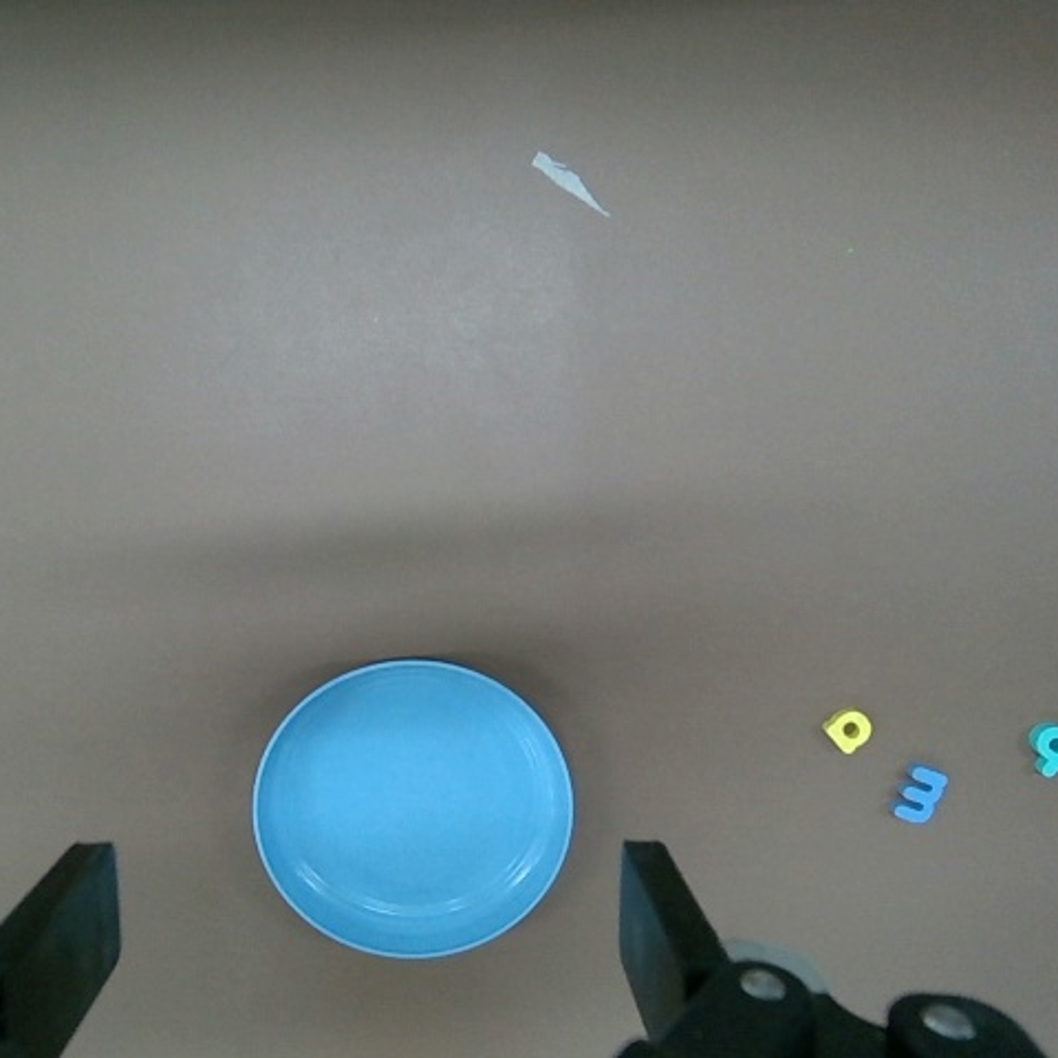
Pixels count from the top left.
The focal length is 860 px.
width of the blue plate? 19.7 centimeters
